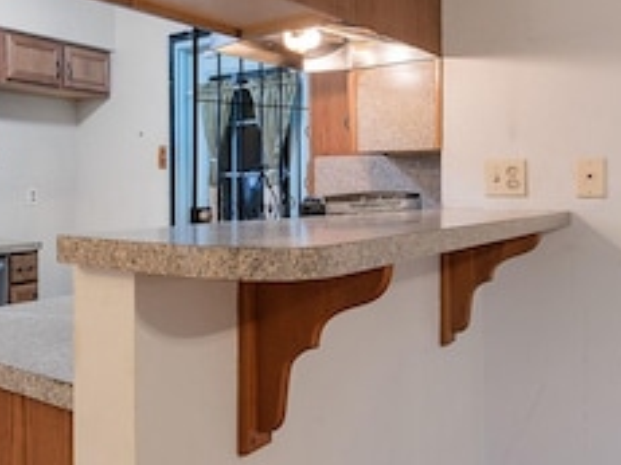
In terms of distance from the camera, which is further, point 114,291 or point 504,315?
point 504,315

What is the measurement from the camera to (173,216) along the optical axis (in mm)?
4177

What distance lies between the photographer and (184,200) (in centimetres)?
420

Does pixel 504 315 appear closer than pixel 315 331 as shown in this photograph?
No

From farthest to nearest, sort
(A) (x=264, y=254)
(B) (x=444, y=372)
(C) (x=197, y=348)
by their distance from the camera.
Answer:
(B) (x=444, y=372) > (C) (x=197, y=348) > (A) (x=264, y=254)

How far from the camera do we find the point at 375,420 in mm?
1707

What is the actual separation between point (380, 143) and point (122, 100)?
2281 mm

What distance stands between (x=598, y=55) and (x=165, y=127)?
100.0 inches

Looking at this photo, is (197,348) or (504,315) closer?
(197,348)

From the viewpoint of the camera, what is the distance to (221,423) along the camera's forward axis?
3.68 ft

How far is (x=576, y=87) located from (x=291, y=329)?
1.53m

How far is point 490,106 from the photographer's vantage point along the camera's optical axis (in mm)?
2397

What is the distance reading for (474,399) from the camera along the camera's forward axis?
96.0 inches

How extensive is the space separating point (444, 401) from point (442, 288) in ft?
1.11

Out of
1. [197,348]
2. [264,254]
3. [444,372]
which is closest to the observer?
[264,254]

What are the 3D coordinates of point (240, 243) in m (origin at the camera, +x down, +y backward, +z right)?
(0.01, -0.93, -0.10)

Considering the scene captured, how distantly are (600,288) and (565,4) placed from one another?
0.86 m

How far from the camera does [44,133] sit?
4.09 metres

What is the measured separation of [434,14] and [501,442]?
1.40 metres

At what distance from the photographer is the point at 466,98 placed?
2.43 metres

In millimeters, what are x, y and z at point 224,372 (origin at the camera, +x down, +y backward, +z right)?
(225, -1124, -151)

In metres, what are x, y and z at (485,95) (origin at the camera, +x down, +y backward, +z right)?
(-0.46, -2.40, 0.52)

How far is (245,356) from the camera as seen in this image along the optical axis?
3.79 feet
